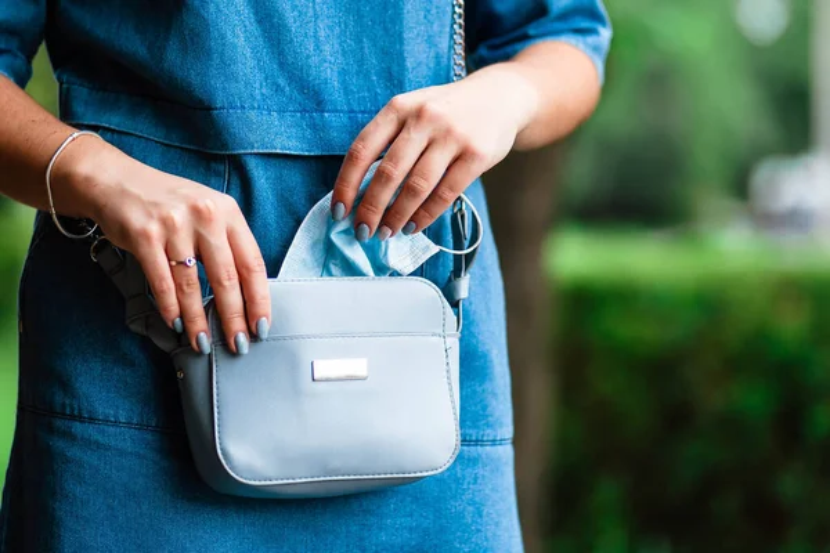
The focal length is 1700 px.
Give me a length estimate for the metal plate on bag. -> about 0.036 meters
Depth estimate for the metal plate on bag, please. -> about 1.081 meters
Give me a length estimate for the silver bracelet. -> about 0.065 meters
